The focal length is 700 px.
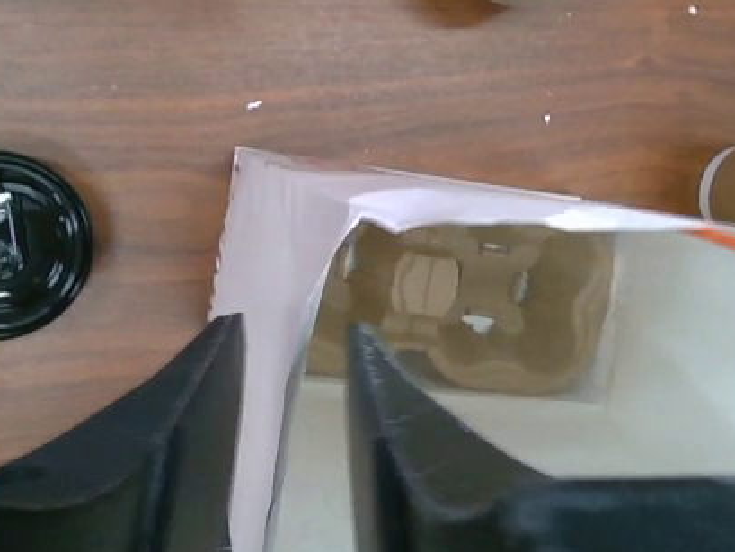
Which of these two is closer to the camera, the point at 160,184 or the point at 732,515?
the point at 732,515

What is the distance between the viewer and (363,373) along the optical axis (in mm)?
115

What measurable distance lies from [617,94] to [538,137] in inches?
2.29

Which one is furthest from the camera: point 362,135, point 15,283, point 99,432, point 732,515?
point 362,135

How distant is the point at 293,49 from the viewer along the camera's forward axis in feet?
1.218

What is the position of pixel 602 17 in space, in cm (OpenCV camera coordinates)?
(14.0, -15.5, 41.3)

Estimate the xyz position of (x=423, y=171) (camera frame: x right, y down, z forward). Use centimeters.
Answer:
(3.2, -6.1, 40.4)

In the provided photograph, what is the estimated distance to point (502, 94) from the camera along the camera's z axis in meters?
0.406

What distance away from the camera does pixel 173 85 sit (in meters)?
0.359

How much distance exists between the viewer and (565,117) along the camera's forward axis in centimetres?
41.9

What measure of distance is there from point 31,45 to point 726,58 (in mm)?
410

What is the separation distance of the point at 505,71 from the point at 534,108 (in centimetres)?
2.9

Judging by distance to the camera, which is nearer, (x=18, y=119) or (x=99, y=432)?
(x=99, y=432)

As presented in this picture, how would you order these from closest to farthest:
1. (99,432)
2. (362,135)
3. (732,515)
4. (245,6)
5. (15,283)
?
(732,515) < (99,432) < (15,283) < (245,6) < (362,135)

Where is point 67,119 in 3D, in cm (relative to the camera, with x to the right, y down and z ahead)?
(-15.5, -8.1, 34.9)

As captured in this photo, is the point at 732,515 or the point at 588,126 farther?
the point at 588,126

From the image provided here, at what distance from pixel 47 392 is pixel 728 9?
463 mm

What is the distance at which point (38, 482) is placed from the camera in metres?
0.068

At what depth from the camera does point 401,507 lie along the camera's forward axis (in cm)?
6.4

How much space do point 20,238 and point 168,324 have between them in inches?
3.52

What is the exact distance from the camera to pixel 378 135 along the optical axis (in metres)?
0.392

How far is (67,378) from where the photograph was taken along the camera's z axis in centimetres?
37.4

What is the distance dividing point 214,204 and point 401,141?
11.1cm
